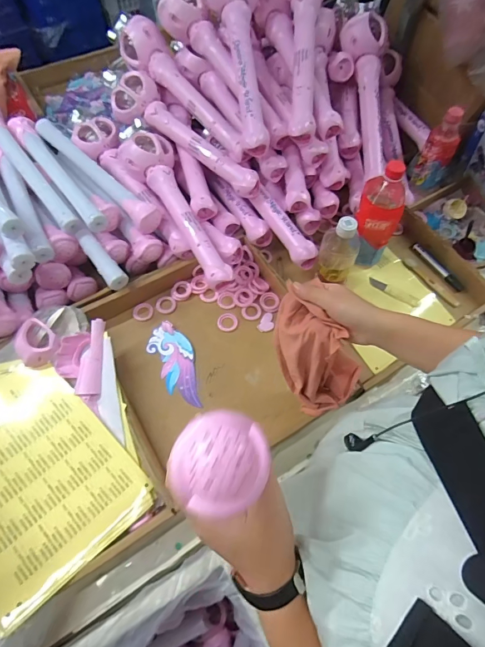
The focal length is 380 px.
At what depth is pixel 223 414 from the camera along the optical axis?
217 millimetres

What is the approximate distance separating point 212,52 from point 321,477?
2.428 feet

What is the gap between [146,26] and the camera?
691mm

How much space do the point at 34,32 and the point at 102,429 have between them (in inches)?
80.77

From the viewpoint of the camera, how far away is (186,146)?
28.04 inches

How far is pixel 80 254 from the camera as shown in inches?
27.55

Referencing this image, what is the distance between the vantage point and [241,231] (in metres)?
0.749

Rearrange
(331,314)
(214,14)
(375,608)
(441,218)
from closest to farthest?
(375,608) < (331,314) < (214,14) < (441,218)

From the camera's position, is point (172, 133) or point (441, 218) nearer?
point (172, 133)

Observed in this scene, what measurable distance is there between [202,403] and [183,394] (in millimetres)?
37

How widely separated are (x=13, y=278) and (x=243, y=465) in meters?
0.554

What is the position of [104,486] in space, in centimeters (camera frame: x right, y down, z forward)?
(-19.7, 23.5, 55.4)

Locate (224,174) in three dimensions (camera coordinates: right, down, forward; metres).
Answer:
(-0.031, -0.274, 0.697)

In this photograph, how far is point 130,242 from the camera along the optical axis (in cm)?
71.1

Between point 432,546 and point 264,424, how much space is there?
44.1cm

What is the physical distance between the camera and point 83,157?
2.343ft

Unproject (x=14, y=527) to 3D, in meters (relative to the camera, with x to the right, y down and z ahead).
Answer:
(-0.304, 0.274, 0.521)

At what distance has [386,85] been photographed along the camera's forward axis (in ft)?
2.636

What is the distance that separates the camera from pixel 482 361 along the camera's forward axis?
222 millimetres

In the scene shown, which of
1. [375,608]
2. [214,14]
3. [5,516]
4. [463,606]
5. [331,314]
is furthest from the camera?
[214,14]

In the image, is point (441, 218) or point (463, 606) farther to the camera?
point (441, 218)

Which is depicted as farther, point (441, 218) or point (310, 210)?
point (441, 218)

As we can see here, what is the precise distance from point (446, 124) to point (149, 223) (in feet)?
1.923
